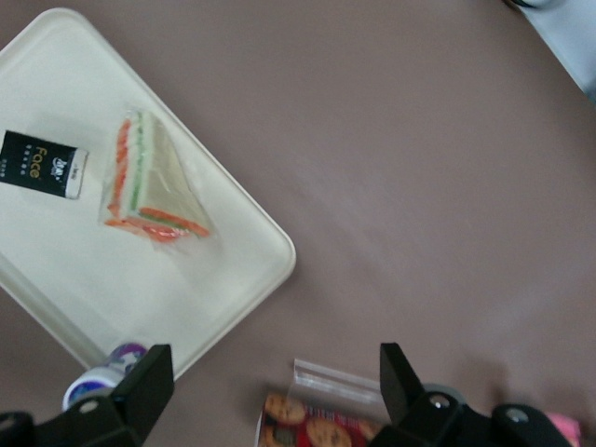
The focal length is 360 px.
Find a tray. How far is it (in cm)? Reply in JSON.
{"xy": [57, 270], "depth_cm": 39.8}
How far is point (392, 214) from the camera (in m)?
0.412
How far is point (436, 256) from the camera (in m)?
0.417
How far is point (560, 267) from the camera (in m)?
0.425
